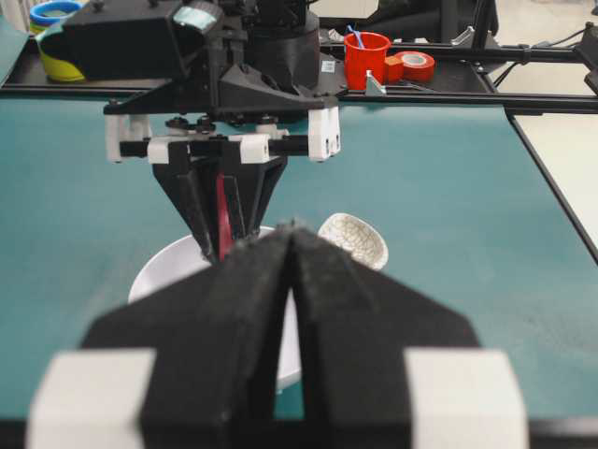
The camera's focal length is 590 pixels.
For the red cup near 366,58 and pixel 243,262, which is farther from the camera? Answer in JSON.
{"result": "red cup near 366,58"}

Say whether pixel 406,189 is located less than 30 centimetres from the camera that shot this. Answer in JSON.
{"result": false}

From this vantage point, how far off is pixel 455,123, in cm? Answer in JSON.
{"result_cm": 75.1}

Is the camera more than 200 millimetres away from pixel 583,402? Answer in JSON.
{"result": true}

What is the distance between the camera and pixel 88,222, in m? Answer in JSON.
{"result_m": 0.577}

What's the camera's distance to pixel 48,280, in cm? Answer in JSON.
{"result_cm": 51.4}

